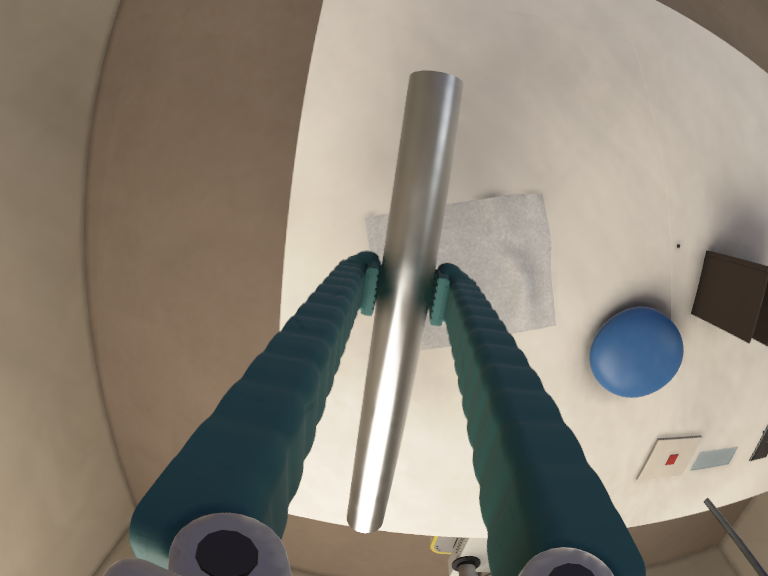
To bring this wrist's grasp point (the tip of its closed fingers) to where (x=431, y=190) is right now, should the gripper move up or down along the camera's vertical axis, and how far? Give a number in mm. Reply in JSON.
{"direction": "up", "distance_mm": 71}

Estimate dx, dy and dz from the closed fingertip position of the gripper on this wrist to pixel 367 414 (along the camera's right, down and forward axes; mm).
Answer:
(-32, 115, 15)

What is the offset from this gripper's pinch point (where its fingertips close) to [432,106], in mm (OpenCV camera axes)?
(18, -133, -57)

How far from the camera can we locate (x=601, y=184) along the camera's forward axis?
16.55 inches

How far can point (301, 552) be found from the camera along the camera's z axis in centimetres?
159.0

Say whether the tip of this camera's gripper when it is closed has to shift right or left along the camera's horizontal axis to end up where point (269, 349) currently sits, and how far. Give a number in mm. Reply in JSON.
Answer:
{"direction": "left", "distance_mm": 57}

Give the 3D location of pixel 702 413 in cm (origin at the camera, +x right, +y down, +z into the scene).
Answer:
(62.2, 24.5, 49.2)

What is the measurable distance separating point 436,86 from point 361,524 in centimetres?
43.2

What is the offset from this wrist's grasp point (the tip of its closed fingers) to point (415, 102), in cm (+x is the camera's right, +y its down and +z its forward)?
(0.6, -13.8, -5.3)

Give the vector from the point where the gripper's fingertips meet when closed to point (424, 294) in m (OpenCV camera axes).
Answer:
(0.014, 0.006, -0.016)

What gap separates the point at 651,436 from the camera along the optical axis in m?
0.507

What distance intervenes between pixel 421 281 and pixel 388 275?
26 mm

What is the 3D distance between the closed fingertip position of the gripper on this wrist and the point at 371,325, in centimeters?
19.3

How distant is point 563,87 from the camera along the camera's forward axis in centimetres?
39.4

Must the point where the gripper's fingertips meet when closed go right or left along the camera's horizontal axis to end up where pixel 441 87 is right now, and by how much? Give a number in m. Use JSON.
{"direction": "right", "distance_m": 0.025}

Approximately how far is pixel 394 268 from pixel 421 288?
0.026m

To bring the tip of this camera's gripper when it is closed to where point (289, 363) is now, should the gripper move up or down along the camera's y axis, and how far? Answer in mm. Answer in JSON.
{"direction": "down", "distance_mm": 25}

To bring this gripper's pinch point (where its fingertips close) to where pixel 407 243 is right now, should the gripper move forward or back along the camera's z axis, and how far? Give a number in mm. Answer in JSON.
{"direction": "back", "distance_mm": 31}

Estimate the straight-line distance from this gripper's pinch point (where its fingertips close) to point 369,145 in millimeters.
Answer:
221

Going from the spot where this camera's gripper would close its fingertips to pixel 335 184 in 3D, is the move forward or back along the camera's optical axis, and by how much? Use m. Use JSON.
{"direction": "forward", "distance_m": 0.143}
